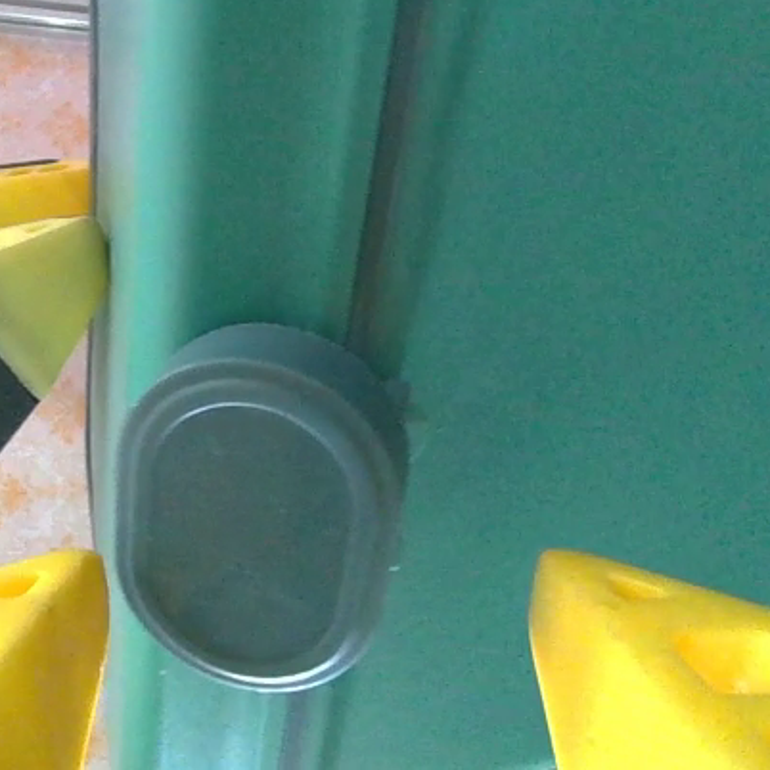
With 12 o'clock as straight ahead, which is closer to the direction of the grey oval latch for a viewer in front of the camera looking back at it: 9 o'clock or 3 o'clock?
3 o'clock

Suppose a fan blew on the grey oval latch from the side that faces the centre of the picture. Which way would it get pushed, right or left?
left

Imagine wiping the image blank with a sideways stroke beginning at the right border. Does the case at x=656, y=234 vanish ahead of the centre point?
yes

